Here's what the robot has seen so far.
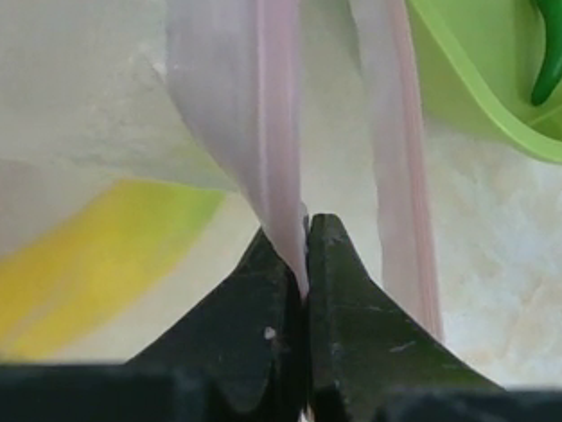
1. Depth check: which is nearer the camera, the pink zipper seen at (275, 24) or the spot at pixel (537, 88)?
That's the pink zipper seen at (275, 24).
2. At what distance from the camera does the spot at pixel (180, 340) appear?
About 3.5 inches.
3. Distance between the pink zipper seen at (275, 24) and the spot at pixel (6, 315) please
About 8.4 inches.
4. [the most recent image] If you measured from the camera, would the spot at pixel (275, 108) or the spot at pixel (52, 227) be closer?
The nearer one is the spot at pixel (275, 108).
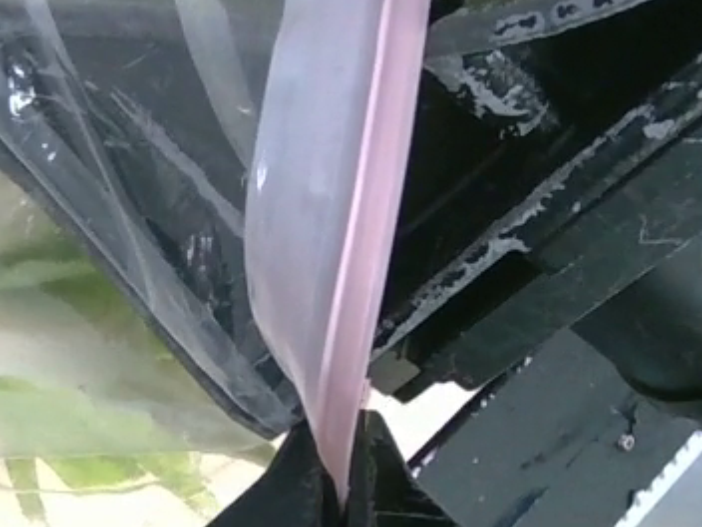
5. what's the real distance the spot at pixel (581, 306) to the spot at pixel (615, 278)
It comes to 0.3 inches.
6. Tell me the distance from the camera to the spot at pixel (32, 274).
Estimated at 10.5 inches.
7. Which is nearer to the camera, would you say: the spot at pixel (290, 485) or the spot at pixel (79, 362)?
Should be the spot at pixel (290, 485).
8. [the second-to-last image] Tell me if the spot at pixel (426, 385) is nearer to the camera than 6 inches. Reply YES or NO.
YES
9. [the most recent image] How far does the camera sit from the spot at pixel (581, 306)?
About 5.3 inches.
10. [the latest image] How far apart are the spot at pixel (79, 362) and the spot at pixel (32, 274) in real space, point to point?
It comes to 1.2 inches.
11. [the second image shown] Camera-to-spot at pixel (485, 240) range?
Its depth is about 5.2 inches.
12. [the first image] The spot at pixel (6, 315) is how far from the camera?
11.7 inches or so.
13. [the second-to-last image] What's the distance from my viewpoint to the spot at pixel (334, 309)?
Maybe 3.9 inches.
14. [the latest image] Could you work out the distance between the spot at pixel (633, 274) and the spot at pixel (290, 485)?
Close to 2.5 inches.
